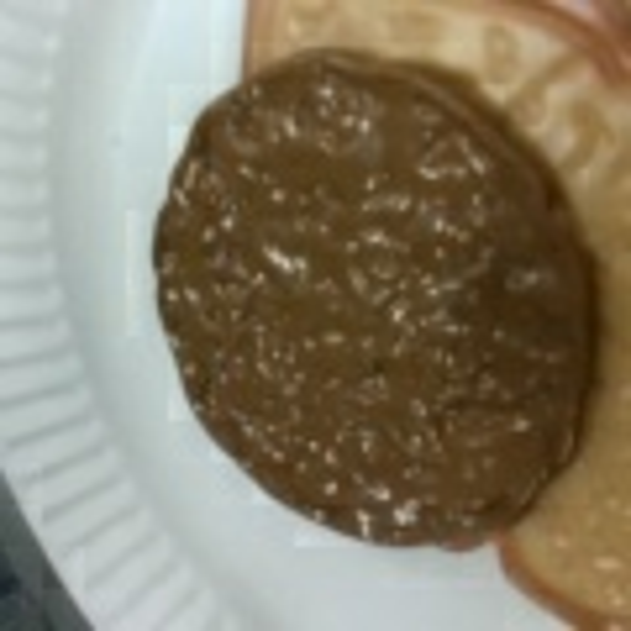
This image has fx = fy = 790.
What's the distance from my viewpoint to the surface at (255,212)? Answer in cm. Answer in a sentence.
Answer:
The camera sees the surface at (255,212) at a depth of 12.1 centimeters.
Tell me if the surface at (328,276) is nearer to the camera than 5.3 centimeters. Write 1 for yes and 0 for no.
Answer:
0
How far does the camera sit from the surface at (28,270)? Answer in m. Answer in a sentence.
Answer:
The z-distance from the camera to the surface at (28,270) is 0.170 meters.
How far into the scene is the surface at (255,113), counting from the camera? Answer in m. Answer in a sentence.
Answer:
From where the picture was taken, the surface at (255,113) is about 0.114 meters away.
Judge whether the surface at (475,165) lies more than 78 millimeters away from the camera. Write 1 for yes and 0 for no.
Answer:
1
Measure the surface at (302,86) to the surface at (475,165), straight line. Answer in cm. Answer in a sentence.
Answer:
The estimated distance from the surface at (475,165) to the surface at (302,86) is 2.7 centimeters.
